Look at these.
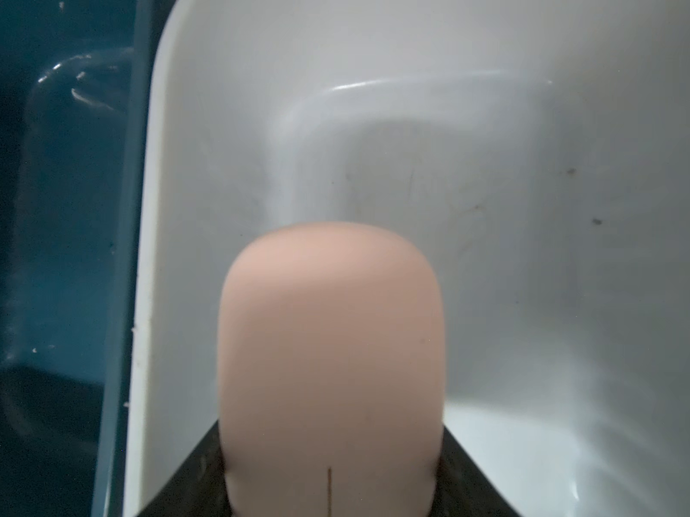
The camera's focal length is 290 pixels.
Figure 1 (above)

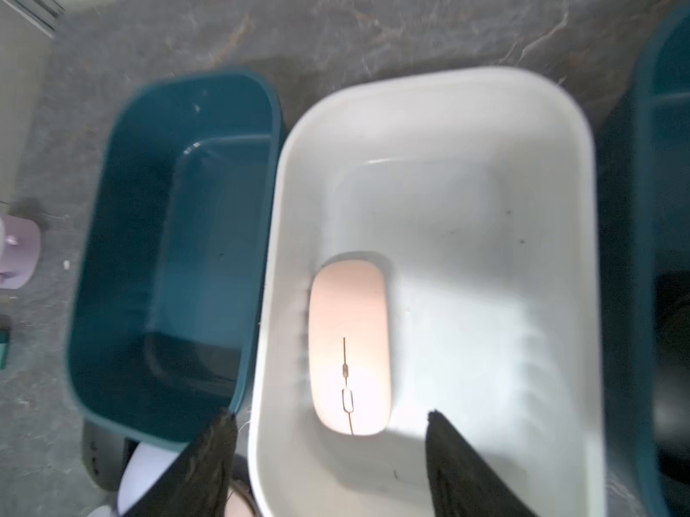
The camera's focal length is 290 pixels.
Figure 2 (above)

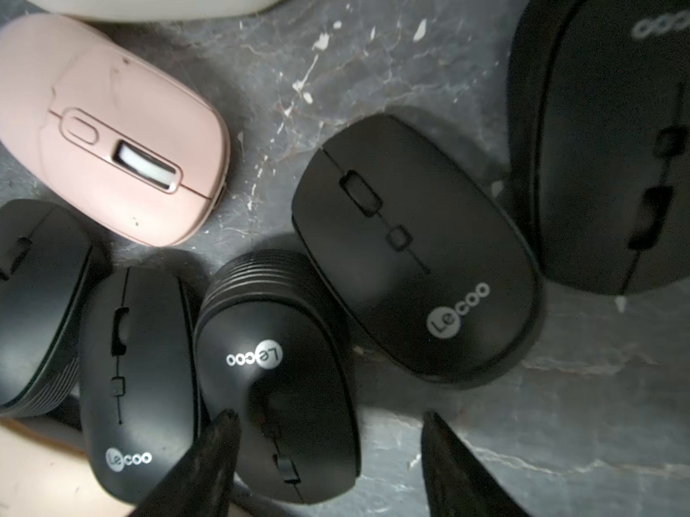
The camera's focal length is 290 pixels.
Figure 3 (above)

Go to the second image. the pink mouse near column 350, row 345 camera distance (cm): 18
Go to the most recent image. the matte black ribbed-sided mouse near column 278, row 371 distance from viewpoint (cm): 10
